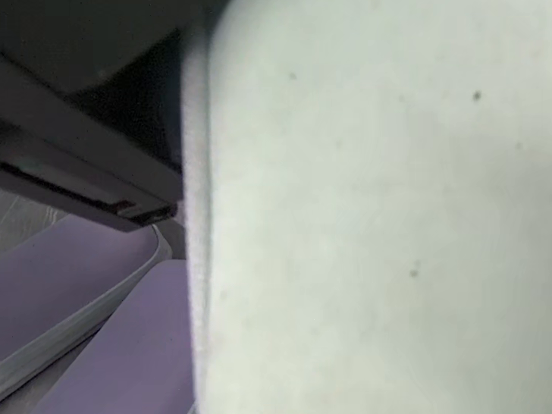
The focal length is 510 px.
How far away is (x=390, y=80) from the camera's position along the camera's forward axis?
0.07m

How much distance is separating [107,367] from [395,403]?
285 millimetres

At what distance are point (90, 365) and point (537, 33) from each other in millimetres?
305

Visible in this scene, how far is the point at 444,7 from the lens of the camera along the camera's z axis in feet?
0.22

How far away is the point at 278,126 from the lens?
70mm

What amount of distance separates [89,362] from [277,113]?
0.28m

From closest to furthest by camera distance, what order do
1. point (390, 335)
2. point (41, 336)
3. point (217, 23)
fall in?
1. point (390, 335)
2. point (217, 23)
3. point (41, 336)

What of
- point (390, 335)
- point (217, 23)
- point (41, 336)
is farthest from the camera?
point (41, 336)

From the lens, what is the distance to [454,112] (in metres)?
0.06

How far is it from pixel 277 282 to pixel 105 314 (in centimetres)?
32.9

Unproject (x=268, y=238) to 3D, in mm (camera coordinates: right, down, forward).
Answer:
(0, 4, 65)

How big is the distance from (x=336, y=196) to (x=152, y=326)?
10.94 inches

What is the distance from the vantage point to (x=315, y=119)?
68 mm

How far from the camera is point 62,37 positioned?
7.3cm

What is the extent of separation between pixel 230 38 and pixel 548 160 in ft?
0.15

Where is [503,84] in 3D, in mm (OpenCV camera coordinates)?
(29, -15, 61)

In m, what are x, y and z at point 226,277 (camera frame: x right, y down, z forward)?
(-0.005, 0.008, 0.066)

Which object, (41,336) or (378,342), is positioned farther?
(41,336)

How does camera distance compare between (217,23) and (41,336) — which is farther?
(41,336)

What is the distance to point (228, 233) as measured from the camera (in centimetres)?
6.8

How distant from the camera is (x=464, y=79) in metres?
0.06

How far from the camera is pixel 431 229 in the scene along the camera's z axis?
58 mm
